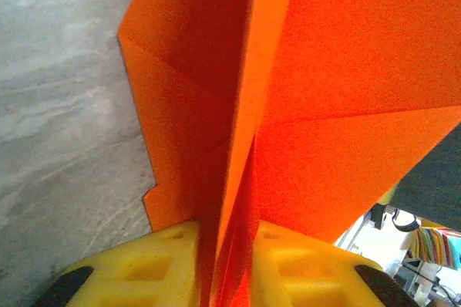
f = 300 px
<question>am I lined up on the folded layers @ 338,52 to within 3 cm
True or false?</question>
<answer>False</answer>
